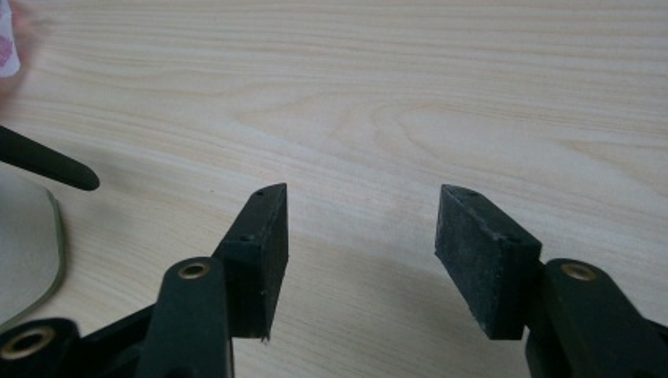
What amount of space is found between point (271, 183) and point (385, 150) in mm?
55

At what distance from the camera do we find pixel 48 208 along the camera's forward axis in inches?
7.38

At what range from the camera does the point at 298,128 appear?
175 mm

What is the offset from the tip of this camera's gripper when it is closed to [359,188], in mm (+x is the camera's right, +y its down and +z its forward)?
(3, -7, 39)

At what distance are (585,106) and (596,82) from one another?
1.5 cm

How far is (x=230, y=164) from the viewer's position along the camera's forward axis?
174mm

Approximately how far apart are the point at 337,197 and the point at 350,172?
0.014m

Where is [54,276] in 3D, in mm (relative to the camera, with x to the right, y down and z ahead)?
(-135, 43, 165)

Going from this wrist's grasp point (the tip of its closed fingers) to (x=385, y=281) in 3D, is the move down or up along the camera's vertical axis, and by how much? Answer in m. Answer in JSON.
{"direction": "down", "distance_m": 0.029}

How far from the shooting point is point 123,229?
169mm

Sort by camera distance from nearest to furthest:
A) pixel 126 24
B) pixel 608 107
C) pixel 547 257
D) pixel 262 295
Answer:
1. pixel 262 295
2. pixel 547 257
3. pixel 608 107
4. pixel 126 24

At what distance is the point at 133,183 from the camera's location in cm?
18.2

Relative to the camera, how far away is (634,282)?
0.371ft

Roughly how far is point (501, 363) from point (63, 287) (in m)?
0.190

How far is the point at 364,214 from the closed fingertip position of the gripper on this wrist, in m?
0.034

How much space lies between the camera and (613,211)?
125 millimetres

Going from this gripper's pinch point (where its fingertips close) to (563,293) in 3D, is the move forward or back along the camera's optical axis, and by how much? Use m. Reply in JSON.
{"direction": "back", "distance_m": 0.054}

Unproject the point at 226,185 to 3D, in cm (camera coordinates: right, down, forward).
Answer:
(-5.3, -0.2, 16.8)

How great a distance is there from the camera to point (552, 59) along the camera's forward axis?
162mm

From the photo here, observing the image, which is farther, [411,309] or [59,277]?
[59,277]

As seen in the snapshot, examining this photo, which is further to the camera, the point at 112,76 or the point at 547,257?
the point at 112,76

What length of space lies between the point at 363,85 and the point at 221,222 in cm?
9.9

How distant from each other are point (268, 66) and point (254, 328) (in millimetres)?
166

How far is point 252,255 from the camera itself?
0.070 meters

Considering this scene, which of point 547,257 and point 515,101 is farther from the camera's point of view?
point 515,101

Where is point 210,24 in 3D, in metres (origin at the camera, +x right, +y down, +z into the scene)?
(-0.085, -0.114, 0.236)

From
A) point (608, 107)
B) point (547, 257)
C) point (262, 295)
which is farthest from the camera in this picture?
point (608, 107)
